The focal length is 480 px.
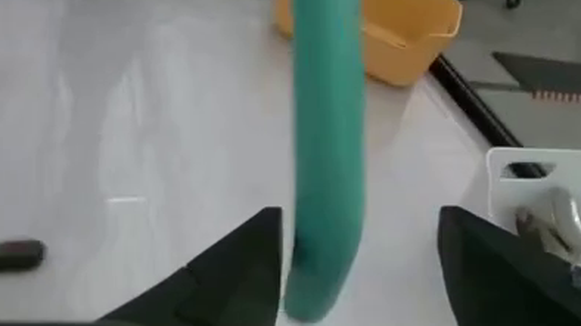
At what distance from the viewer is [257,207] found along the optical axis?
338mm

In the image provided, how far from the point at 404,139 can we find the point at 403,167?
4.1 centimetres

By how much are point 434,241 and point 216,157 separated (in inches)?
7.01

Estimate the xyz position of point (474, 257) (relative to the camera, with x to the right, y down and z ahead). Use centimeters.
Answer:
(3.3, 1.7, 8.5)

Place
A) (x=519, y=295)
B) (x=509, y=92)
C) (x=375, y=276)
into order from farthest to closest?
(x=509, y=92) > (x=375, y=276) > (x=519, y=295)

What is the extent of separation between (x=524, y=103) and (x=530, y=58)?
0.594m

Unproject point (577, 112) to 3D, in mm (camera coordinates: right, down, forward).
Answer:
(1618, -282, 2598)

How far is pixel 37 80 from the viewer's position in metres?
0.367

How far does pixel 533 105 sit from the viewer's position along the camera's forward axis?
8.219 feet

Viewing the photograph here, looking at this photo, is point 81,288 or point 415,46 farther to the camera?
point 415,46

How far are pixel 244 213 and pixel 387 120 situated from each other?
201 mm

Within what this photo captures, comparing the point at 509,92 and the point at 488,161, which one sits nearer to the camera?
the point at 488,161

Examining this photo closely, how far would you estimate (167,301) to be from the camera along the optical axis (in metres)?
0.065

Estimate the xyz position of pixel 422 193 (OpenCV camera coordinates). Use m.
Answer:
(0.112, 0.026, 0.401)

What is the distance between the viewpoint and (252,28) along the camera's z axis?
520mm

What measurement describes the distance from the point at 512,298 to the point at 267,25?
0.498 meters

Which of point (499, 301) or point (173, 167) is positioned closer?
point (499, 301)

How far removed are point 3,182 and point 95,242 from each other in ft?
0.230

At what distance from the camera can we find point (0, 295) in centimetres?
24.7

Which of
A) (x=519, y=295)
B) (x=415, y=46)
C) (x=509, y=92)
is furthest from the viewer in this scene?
(x=509, y=92)

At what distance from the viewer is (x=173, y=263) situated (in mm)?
288

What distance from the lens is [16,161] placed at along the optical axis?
309mm

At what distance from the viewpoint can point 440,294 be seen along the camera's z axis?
1.080 feet
